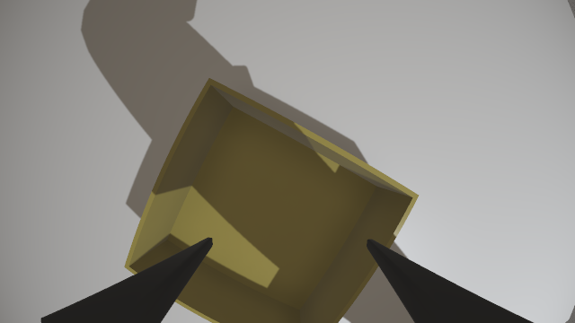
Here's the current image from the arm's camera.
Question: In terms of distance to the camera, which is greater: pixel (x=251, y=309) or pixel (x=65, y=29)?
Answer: The farther one is pixel (x=65, y=29).

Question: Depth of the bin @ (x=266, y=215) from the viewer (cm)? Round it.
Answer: 27 cm.

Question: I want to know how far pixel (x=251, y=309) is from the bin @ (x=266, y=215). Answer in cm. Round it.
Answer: I'd say 11 cm.

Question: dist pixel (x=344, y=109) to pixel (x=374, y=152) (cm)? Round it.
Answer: The distance is about 6 cm.

